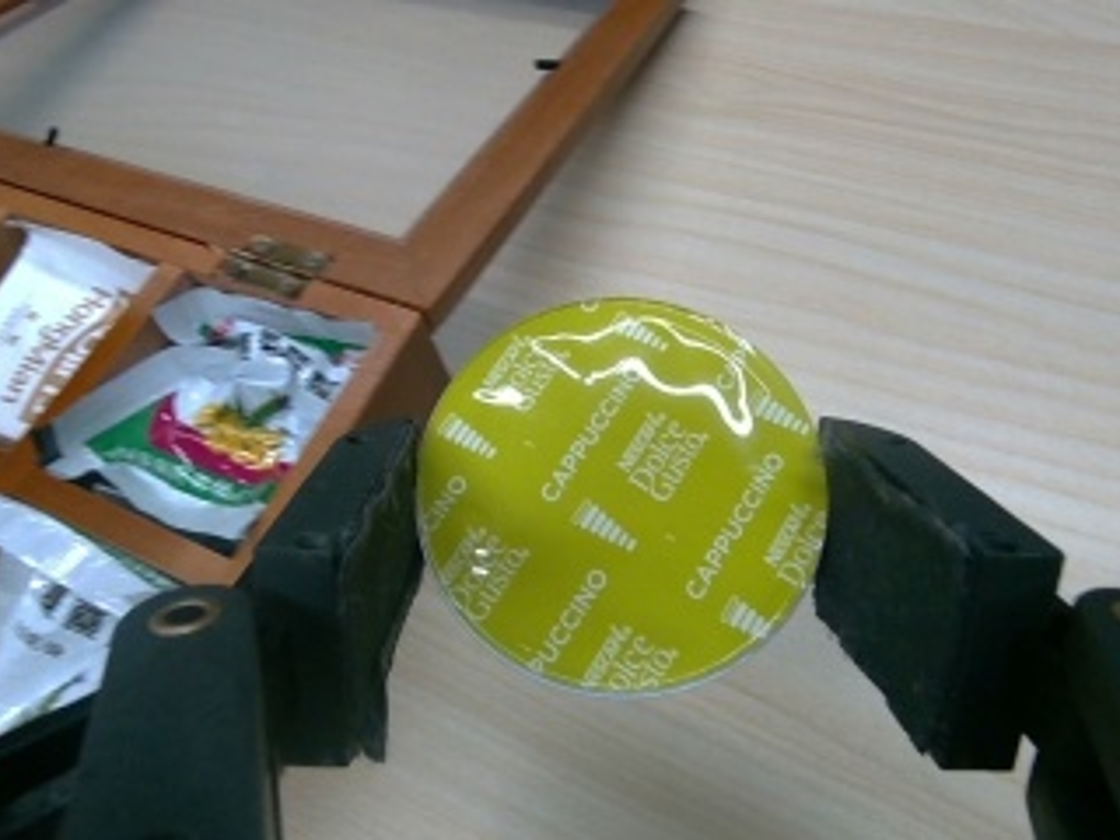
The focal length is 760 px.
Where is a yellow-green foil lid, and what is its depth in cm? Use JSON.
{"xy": [624, 495], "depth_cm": 8.4}
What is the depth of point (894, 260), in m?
0.218
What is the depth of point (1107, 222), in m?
0.214
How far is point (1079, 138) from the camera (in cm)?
23.0
